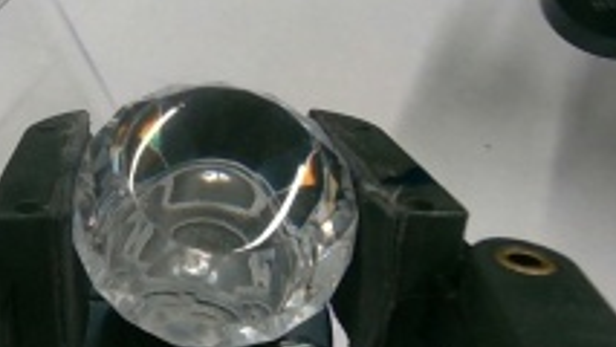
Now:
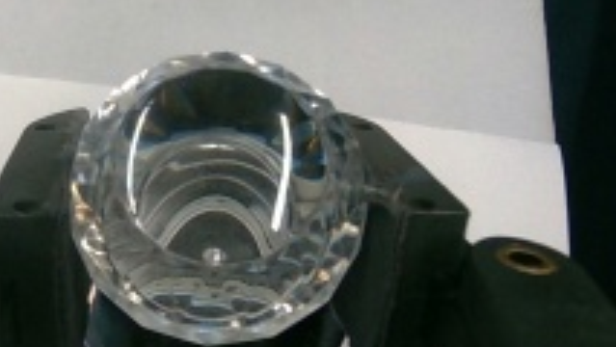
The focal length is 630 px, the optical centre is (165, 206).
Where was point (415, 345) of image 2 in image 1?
on the gripper
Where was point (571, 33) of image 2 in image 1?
out of view
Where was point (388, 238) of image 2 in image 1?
on the gripper
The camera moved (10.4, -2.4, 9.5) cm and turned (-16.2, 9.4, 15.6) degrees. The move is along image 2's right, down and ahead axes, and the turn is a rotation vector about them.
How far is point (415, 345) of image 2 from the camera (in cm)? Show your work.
Same point in image 1: it moves with the camera, so can't triangulate
Estimated depth ≈ 7.7 cm
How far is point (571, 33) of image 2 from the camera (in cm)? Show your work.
Same point in image 1: out of view, so can't triangulate
Estimated depth ≈ 23.2 cm
